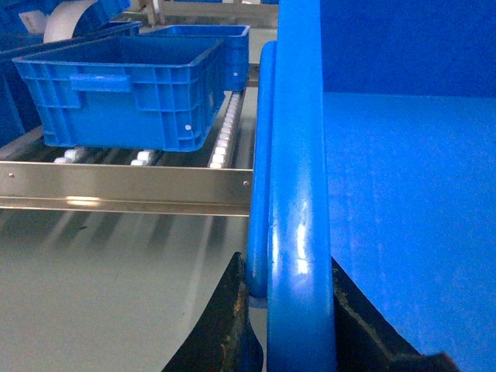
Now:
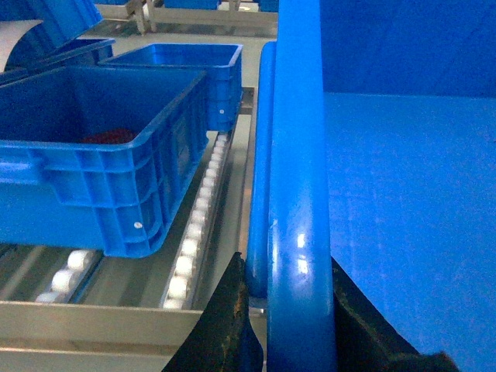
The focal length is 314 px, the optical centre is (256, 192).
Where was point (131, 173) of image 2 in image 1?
[187, 86]
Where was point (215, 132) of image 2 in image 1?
[230, 92]
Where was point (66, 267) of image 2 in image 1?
[137, 159]
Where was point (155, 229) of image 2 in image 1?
[197, 134]
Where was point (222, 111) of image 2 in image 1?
[235, 74]
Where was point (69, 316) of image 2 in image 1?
[147, 178]
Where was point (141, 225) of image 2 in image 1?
[190, 128]
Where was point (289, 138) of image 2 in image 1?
moved
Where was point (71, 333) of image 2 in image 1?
[146, 194]
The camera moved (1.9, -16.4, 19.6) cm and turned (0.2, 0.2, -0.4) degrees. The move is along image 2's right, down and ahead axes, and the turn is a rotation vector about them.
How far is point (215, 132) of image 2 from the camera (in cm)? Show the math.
In image 1: (230, 92)
Lens distortion: small
Corrected for the turn = (230, 92) rotated by (-0.2, -0.2, 0.4) degrees = (230, 93)
Disparity in y = 93 - 132 = -39 px
Pixels from centre = 93 - 192 = -99 px
Depth = (focal length × move down - pixels from centre × move ahead) / disparity = (314 × (-16.4) - (-99) × 19.6) / (-39) = (-5149.6 - (-1940.4)) / (-39) = -3209.2 / (-39) = 82.3 cm
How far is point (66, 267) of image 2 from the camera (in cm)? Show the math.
In image 1: (137, 159)
Lens distortion: small
Corrected for the turn = (137, 159) rotated by (-0.2, -0.2, 0.4) degrees = (136, 159)
Disparity in y = 159 - 267 = -108 px
Pixels from centre = 159 - 192 = -33 px
Depth = (focal length × move down - pixels from centre × move ahead) / disparity = (314 × (-16.4) - (-33) × 19.6) / (-108) = (-5149.6 - (-646.8)) / (-108) = -4502.8 / (-108) = 41.7 cm
